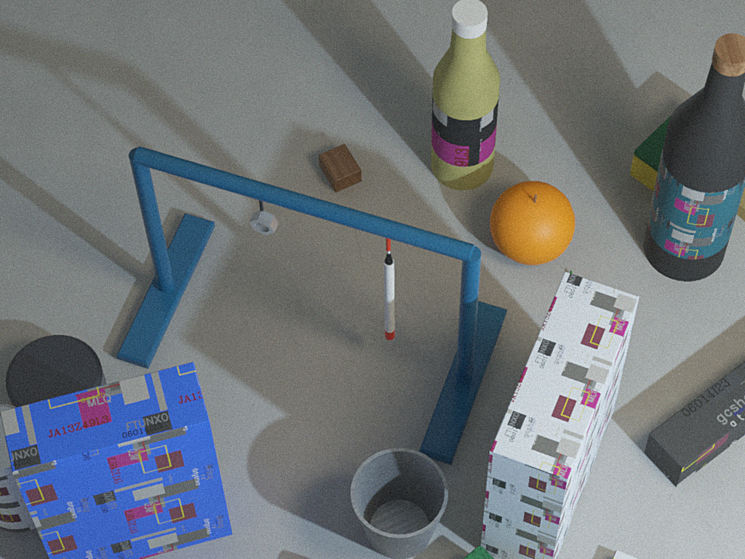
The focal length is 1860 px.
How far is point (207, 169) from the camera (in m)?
1.50
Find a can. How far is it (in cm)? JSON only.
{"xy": [52, 370], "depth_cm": 163.6}
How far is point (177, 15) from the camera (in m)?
1.88
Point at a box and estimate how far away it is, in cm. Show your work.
Location: (120, 468)
Edge pixels: (23, 497), (215, 448)
Size in the image = sqrt((215 - 23)**2 + (497 - 448)**2) = 198 px
Actual size ~ 15.0 cm
Depth = focal length * actual size / size in the image = 1860 * 15.0 / 198 = 140.9 cm
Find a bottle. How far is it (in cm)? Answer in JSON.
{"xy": [700, 172], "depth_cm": 156.0}
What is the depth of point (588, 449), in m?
1.50
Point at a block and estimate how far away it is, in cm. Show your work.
Location: (340, 167)
Edge pixels: (329, 150), (351, 186)
Size in the image = sqrt((351 - 329)**2 + (186 - 150)**2) = 42 px
Actual size ~ 4.0 cm
Depth = focal length * actual size / size in the image = 1860 * 4.0 / 42 = 177.1 cm
